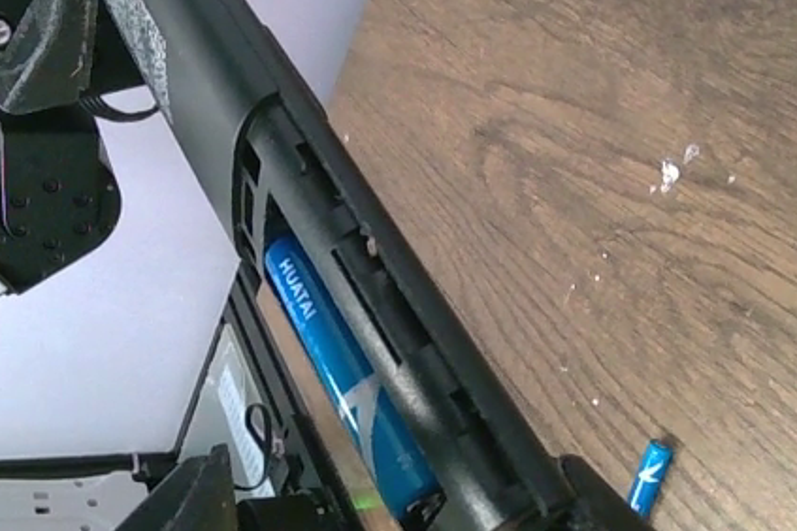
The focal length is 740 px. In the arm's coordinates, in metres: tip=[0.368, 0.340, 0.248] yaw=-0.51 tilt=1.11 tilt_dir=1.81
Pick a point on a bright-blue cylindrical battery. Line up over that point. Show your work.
Bright-blue cylindrical battery: at (377, 430)
Spot straight below the gripper: (417, 498)
Gap right in the picture ≈ 0.005 m (measured parallel to the ground, though from here the point appears left of the landing spot)
Gap up in the picture ≈ 0.008 m
Picture right, in the arm's axes = (cos(yaw), sin(yaw)) = (cos(-0.51), sin(-0.51)) = (0.873, -0.488)
Picture up, in the arm's axes = (-sin(yaw), cos(yaw)) = (0.488, 0.873)
Move = gap right × picture right + gap up × picture up = 0.005 × (0.873, -0.488) + 0.008 × (0.488, 0.873) = (0.008, 0.005) m
Goal = tip + move = (0.368, 0.340) + (0.008, 0.005) = (0.376, 0.345) m
Distance to move = √(0.008² + 0.005²) = 0.009 m
Lined up before the move (within 0.02 m)? 0.009 < 0.02, so yes
